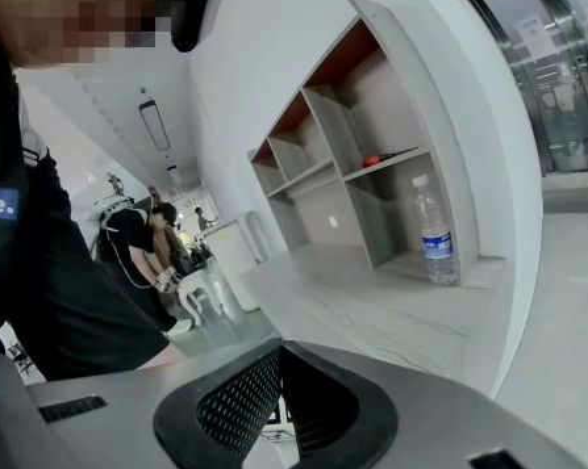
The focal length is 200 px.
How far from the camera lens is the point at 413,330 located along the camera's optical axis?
28.2 cm

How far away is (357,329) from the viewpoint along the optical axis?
34.0cm

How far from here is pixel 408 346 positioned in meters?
0.26

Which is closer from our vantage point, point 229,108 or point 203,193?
point 229,108

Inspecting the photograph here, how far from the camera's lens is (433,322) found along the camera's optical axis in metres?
0.28

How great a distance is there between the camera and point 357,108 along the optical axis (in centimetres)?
47.2

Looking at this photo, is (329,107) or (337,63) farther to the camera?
(329,107)

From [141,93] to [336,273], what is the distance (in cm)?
248.8

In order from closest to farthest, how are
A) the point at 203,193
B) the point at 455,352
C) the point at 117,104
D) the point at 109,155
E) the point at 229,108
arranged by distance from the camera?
the point at 455,352
the point at 229,108
the point at 117,104
the point at 109,155
the point at 203,193

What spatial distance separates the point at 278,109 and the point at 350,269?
0.70 meters

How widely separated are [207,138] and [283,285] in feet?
6.83

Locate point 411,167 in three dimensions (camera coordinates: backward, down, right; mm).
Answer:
(-434, -161, 281)

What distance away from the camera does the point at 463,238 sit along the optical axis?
0.30m

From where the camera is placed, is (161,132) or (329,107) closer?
(329,107)

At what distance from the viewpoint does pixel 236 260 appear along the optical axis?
1408 mm

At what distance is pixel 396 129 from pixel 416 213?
0.698 feet

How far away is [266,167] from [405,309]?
33.79 inches

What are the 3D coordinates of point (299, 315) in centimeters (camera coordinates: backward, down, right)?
(-45.3, 19.3, 1.4)

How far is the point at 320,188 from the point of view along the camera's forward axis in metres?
0.78

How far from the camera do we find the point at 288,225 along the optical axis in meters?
1.02

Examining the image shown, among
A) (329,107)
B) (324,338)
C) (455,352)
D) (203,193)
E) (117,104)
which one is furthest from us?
(203,193)

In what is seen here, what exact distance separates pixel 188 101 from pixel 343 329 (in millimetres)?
2829

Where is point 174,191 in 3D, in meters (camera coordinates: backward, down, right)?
(-3.516, -0.866, -2.335)
